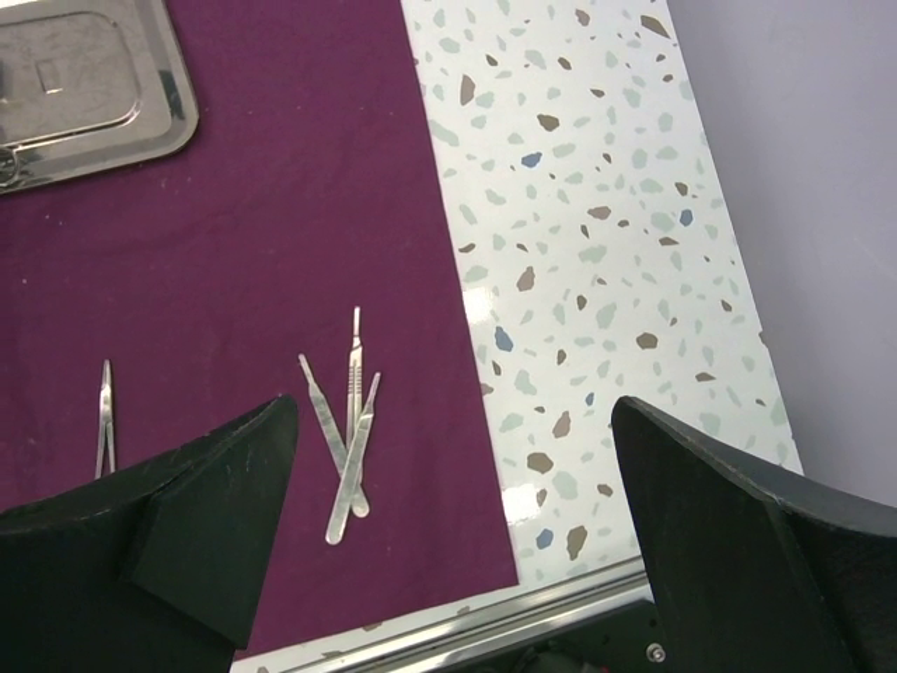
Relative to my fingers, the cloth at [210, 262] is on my left.
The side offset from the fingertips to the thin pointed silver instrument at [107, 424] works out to 24.0 centimetres left.
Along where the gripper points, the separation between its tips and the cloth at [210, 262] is 21.9 centimetres.
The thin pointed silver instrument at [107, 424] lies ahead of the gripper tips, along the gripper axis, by 11.5 centimetres.
